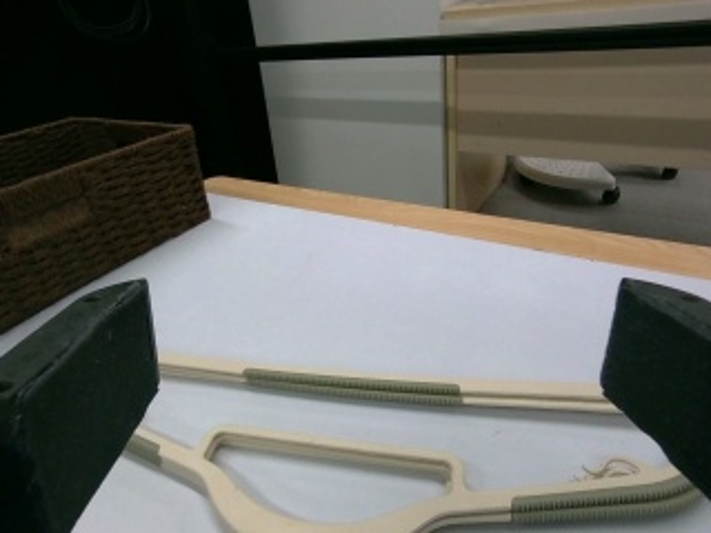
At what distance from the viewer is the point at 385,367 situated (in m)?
0.346

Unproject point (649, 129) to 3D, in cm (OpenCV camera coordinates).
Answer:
(75.7, -35.2, 126.9)

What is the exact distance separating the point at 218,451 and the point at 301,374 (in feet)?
0.247

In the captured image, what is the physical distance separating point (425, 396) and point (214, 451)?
0.454ft

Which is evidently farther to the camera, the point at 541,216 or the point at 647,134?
the point at 541,216

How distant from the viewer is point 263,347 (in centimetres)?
37.9

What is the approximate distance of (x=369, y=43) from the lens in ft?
4.030

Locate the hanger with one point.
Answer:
(363,443)

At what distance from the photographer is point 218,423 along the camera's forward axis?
0.316 meters

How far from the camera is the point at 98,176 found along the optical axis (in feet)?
1.544

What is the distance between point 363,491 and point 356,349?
118 millimetres

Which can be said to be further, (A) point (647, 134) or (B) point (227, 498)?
(A) point (647, 134)

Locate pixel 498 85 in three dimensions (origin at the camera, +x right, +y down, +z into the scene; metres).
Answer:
(0.414, -0.525, 1.414)

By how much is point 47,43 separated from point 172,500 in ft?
3.825

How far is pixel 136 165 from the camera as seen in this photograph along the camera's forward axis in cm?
50.4

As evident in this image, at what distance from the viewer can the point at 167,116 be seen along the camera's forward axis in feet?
4.511

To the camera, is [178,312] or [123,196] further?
[123,196]

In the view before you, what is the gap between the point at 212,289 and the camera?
46.0cm
